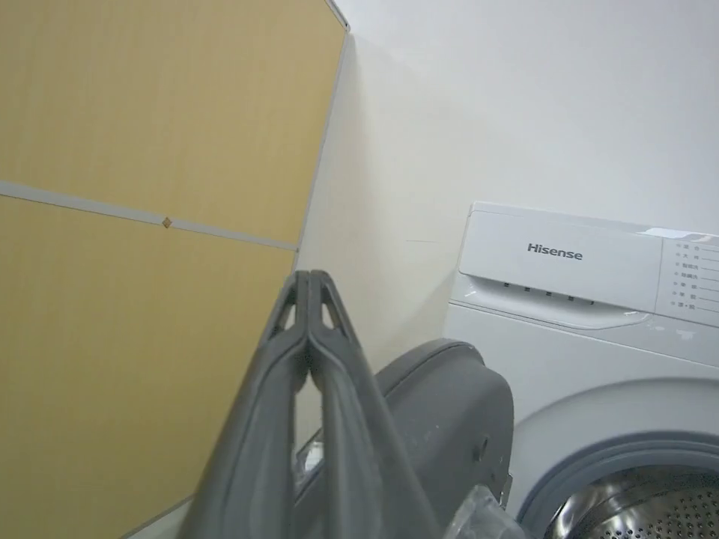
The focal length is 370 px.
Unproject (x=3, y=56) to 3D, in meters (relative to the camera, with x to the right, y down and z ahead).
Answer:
(-0.438, -0.264, 0.378)

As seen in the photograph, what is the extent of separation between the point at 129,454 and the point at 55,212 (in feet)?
1.748

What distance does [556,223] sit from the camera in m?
0.452

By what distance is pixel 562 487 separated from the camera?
0.440 meters

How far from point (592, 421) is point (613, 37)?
946mm

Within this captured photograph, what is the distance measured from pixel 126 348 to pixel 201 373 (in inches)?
9.44

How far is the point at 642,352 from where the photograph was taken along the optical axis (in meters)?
0.411

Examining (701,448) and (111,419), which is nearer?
(701,448)

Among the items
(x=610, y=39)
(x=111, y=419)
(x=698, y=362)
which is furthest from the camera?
(x=610, y=39)

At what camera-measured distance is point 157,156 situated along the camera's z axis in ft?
2.004

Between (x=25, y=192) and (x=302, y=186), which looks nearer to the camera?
(x=25, y=192)

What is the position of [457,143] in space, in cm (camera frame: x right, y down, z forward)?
(25.8, -34.0, 101.1)

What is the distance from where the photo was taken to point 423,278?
1.031m

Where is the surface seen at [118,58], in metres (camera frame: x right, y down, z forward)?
(-0.369, -0.326, 0.505)

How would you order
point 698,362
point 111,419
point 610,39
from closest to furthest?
point 698,362, point 111,419, point 610,39

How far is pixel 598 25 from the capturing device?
3.028 ft

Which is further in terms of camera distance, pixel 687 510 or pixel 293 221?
pixel 293 221

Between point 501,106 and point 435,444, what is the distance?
1.017m

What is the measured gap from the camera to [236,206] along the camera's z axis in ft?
2.723

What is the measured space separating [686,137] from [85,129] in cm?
121.5

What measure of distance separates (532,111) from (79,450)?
1.249 meters

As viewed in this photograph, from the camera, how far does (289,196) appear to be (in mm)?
1019

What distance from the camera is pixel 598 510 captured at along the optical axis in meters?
0.739
